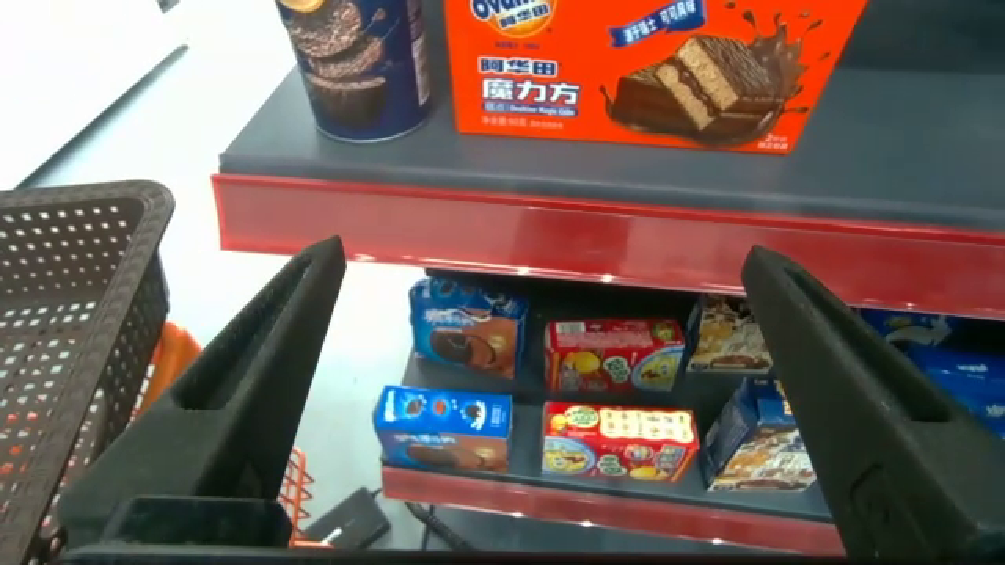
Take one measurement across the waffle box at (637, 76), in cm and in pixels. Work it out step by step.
Physical span ≈ 16.7 cm
Edges: (453, 76), (828, 76)
Span in pixels = 828 − 453 = 375 px
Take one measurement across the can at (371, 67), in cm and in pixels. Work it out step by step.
Physical span ≈ 6.1 cm
Edges: (302, 72), (428, 63)
Span in pixels = √((428 − 302)² + (72 − 63)²) = 126 px
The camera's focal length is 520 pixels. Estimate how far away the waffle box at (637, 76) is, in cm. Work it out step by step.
Depth = focal length × physical span / span in pixels = 520 × 16.7 / 375 = 23.2 cm
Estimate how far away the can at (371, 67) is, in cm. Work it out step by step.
Depth = focal length × physical span / span in pixels = 520 × 6.1 / 126 = 25.2 cm
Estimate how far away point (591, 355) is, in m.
0.580
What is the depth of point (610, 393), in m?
0.619
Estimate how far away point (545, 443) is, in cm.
50.9
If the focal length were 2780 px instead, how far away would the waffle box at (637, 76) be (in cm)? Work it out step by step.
Depth = focal length × physical span / span in pixels = 2780 × 16.7 / 375 = 123.8 cm
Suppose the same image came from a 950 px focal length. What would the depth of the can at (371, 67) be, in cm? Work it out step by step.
Depth = focal length × physical span / span in pixels = 950 × 6.1 / 126 = 46.0 cm
